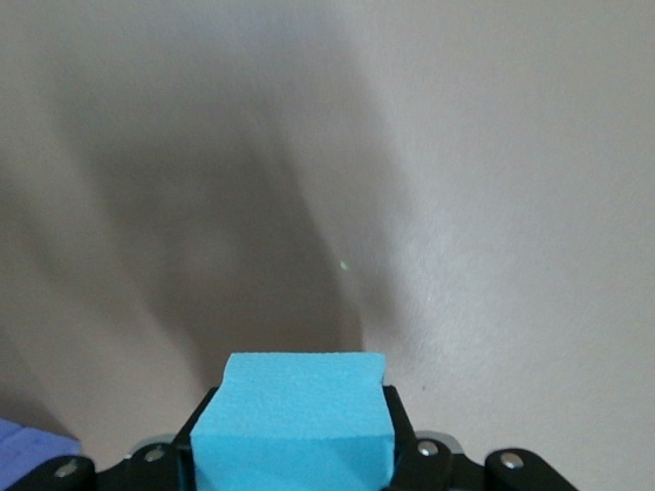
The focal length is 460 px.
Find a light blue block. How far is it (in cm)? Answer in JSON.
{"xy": [292, 437], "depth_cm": 11.6}
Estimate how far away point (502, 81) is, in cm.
18.3
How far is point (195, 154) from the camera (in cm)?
18.6
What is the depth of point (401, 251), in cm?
19.1
